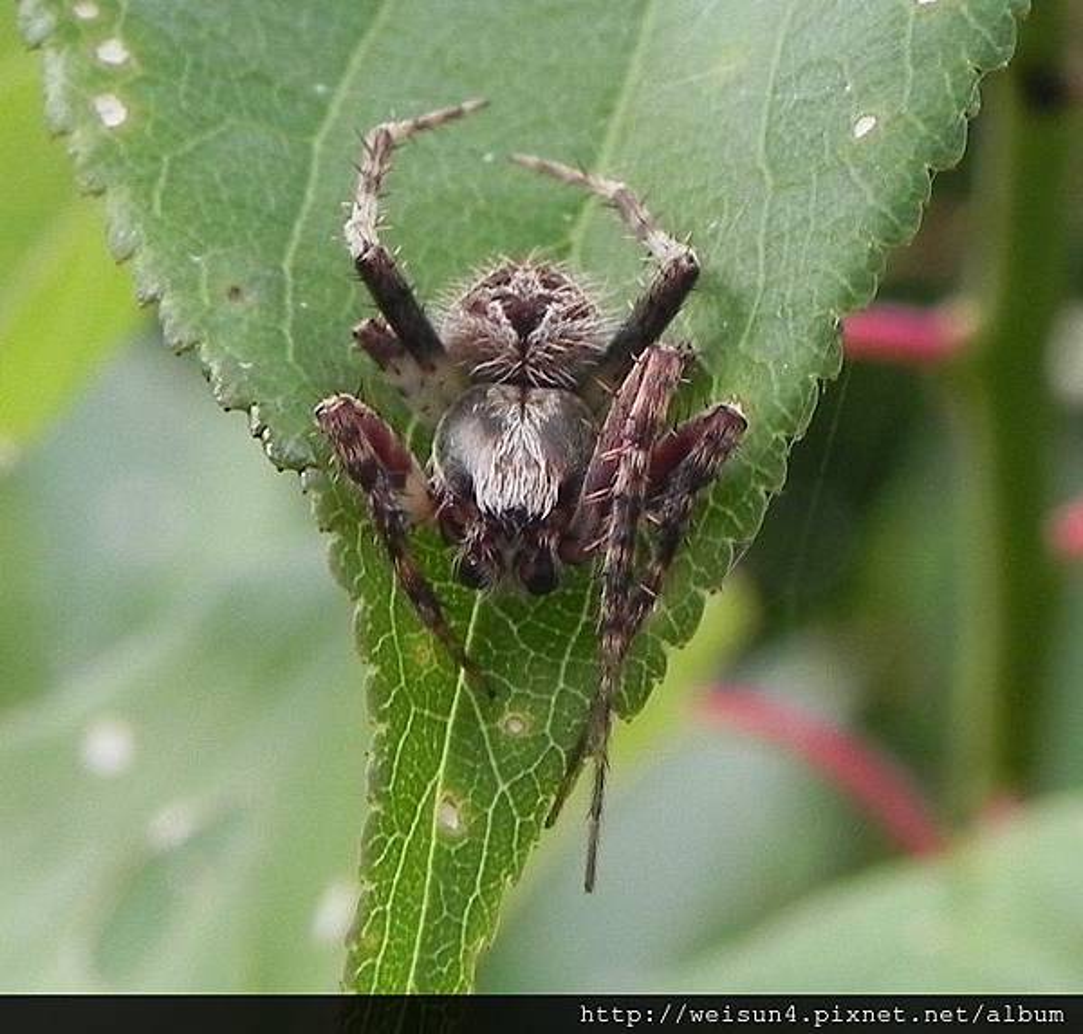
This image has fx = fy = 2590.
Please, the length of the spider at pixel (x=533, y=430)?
0.019m

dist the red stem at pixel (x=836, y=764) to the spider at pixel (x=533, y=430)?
0.027m

